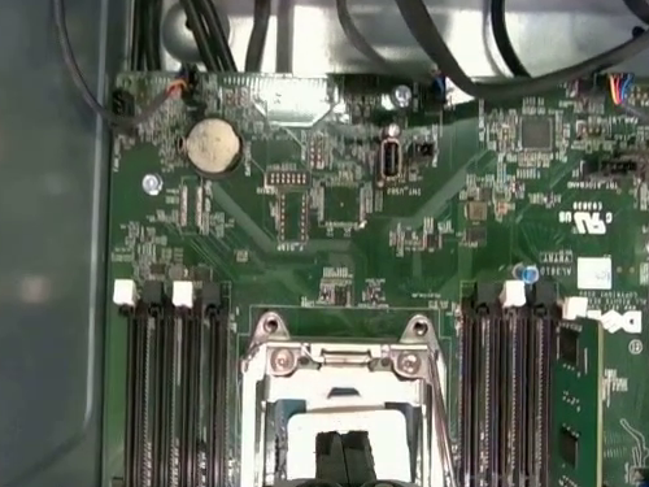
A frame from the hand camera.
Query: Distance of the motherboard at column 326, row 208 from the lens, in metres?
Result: The motherboard at column 326, row 208 sits about 0.197 metres away.
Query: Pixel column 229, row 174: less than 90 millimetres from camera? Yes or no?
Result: no
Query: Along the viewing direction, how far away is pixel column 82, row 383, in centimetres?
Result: Roughly 18.1 centimetres.
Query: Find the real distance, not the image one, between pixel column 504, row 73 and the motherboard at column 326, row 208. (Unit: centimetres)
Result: Estimated: 9.4 centimetres.
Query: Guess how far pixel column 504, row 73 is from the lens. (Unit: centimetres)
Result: Somewhere near 21.3 centimetres.
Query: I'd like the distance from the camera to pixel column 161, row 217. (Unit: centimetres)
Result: It's 19.6 centimetres away.
